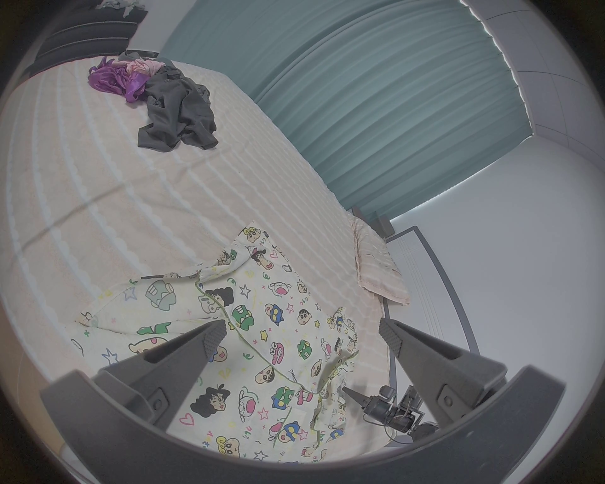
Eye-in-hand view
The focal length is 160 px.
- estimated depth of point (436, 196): 134 cm
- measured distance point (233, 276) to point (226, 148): 43 cm
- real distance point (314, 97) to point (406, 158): 97 cm
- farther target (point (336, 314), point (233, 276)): point (336, 314)
